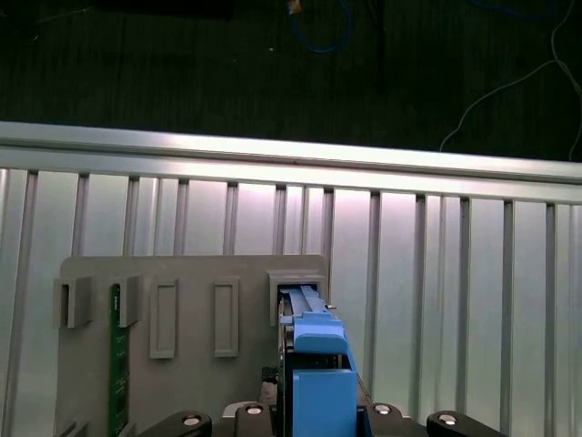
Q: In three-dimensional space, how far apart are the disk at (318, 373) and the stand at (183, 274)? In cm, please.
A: 19.2 cm
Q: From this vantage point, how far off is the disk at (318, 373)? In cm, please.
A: 11.0 cm
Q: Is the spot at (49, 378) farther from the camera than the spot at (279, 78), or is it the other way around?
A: the spot at (279, 78)
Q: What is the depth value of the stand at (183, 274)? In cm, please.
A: 27.8 cm
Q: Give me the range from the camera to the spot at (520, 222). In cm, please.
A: 31.1 cm
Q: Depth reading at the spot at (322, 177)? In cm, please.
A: 29.9 cm
